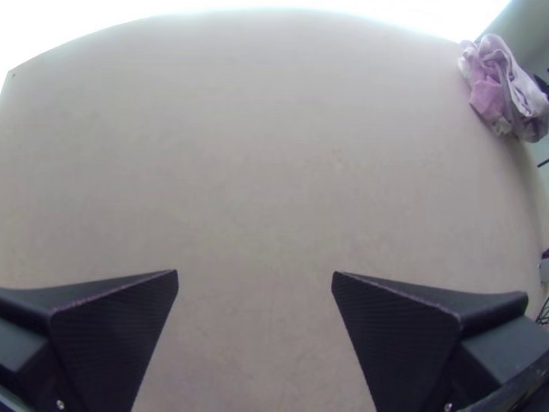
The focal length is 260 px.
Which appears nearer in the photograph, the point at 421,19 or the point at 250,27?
the point at 250,27

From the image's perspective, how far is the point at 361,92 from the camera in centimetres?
32.9

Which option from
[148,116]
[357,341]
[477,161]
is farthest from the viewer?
[477,161]

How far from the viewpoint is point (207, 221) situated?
0.226 metres

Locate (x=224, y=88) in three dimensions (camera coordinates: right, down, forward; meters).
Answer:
(-0.055, -0.134, 0.276)

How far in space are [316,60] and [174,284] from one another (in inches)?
13.61

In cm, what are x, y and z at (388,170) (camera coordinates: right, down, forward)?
(13.8, -4.3, 29.5)

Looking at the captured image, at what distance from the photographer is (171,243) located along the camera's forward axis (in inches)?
8.37

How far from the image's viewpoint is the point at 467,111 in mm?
413

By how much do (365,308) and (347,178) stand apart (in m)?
0.209

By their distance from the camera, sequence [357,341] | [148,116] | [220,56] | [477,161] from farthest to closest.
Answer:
[477,161]
[220,56]
[148,116]
[357,341]

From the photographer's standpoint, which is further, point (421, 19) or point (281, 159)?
point (421, 19)

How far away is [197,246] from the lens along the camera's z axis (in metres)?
0.217

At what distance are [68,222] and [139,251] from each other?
0.267 ft

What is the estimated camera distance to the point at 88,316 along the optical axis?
0.157ft

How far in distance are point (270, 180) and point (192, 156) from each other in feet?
0.259

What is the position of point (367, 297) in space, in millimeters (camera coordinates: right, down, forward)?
(32, 31, 81)

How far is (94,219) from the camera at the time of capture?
0.656 ft

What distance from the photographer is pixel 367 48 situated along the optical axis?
1.238ft

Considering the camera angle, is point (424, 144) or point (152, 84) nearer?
point (152, 84)

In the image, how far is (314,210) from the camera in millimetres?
254

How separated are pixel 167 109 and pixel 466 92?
610 millimetres

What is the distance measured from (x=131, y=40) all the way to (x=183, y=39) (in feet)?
0.251
